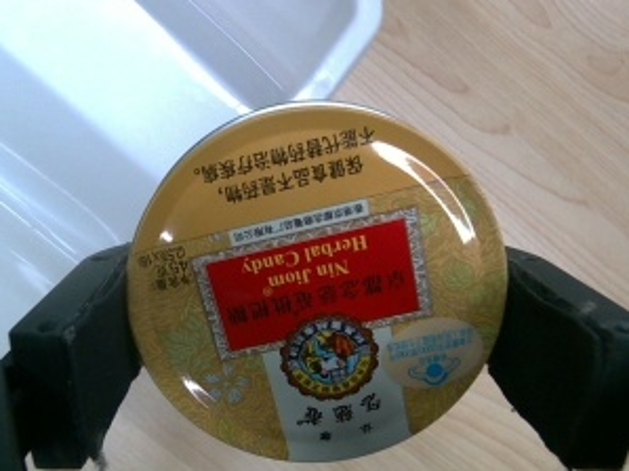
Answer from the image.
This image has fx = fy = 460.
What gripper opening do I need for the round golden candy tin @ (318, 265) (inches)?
Probably around 2.5 inches.
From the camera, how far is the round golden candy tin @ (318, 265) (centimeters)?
The camera is 7.6 centimeters from the round golden candy tin @ (318, 265).
